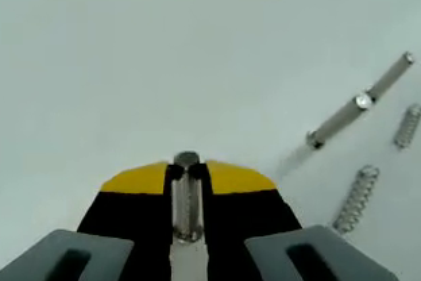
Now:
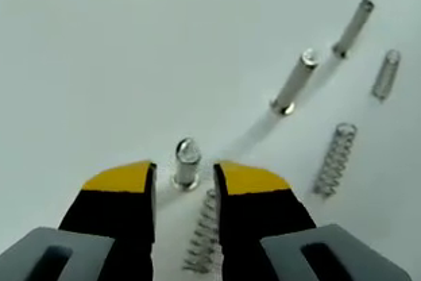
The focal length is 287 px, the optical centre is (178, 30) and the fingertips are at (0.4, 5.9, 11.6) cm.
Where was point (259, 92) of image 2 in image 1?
[297, 123]
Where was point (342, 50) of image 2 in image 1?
[373, 96]
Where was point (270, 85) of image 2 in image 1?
[307, 118]
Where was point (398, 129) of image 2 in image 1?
[411, 178]
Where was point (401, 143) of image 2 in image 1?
[412, 192]
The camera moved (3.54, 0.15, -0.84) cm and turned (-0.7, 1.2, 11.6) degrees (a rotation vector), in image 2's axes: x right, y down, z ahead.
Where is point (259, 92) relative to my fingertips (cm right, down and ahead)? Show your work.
In image 1: (297, 123)
Lens distortion: too large to triangulate
Depth ≈ 19.8 cm
Right of the camera ≈ 5.9 cm
Down from the camera ≈ 4.5 cm
Offset = (right, down, depth) - fingertips = (5.9, 4.5, 19.8) - (0.4, 5.9, 11.6) = (5.5, -1.4, 8.2) cm
If I closed now, would that point be between the fingertips? no
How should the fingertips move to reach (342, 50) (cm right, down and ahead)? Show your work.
In image 1: (373, 96)
Lens distortion: too large to triangulate
Depth ≈ 21.6 cm
Right of the camera ≈ 14.0 cm
Down from the camera ≈ 1.8 cm
Offset = (right, down, depth) - fingertips = (14.0, 1.8, 21.6) - (0.4, 5.9, 11.6) = (13.6, -4.1, 10.0) cm
If I closed now, would that point be between the fingertips? no
